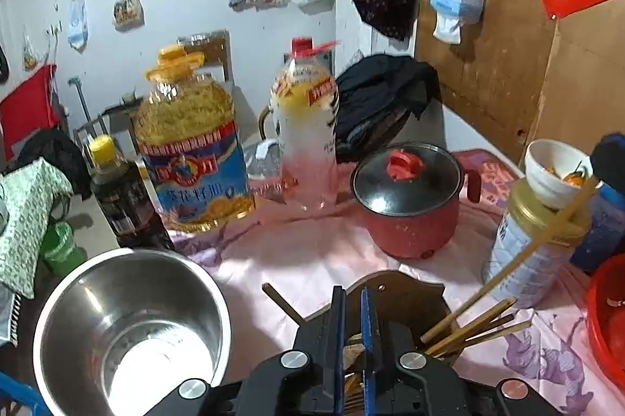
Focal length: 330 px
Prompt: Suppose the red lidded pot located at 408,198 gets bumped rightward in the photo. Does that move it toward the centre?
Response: no

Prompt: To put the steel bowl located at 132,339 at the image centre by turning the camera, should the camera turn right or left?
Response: left

